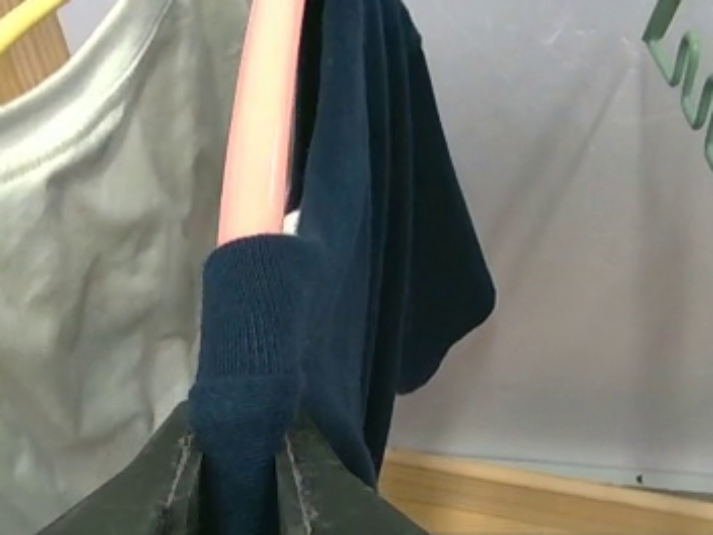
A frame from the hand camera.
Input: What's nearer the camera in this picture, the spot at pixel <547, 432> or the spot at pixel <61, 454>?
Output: the spot at pixel <61, 454>
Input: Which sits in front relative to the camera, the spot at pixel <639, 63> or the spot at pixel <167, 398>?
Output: the spot at pixel <167, 398>
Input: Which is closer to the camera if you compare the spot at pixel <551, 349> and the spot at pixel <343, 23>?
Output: the spot at pixel <343, 23>
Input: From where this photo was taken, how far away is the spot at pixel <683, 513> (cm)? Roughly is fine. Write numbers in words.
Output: sixty-two centimetres
